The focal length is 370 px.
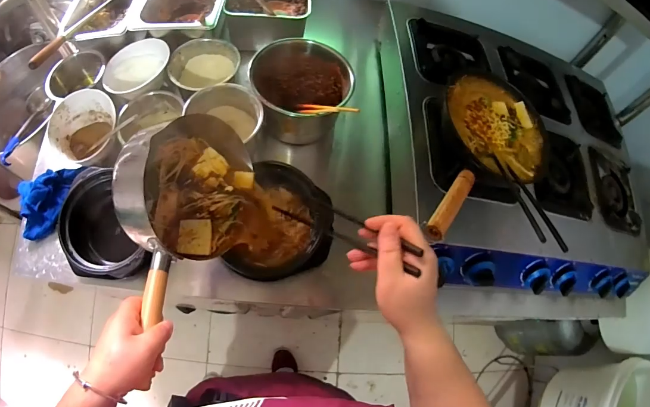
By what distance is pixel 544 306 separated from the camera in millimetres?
766

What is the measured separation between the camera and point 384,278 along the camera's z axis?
1.092ft

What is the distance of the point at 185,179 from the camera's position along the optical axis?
1.564 ft

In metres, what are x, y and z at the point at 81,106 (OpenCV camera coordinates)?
(-0.464, -0.212, 0.591)

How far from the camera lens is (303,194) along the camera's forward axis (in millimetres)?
589

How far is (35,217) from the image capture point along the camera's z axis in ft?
1.78

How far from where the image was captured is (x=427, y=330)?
0.33 metres

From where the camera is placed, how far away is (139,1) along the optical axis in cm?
62.8

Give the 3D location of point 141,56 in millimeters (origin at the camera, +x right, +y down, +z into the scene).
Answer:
(-369, -328, 669)

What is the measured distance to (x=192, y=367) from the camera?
1256 millimetres

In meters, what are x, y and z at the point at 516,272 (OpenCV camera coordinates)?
(0.364, 0.112, 0.616)

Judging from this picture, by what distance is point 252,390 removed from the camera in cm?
39.9
